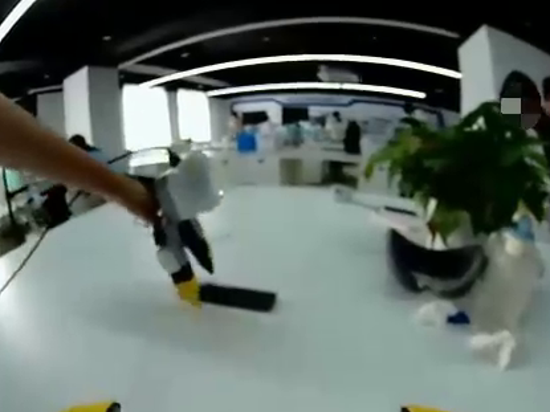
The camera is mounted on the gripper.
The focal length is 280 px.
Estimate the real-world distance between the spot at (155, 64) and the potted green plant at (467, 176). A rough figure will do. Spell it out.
four hundred eighty-five centimetres
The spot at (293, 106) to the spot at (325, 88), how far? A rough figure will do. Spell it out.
sixty-five centimetres
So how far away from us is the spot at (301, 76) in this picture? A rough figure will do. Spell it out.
four hundred fifty-eight centimetres
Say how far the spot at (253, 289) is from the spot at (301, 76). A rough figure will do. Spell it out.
four hundred eighty-seven centimetres
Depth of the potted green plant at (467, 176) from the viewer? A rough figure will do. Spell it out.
thirty-six centimetres
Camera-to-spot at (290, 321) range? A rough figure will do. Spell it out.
thirty-four centimetres
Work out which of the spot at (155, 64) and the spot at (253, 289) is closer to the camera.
the spot at (253, 289)
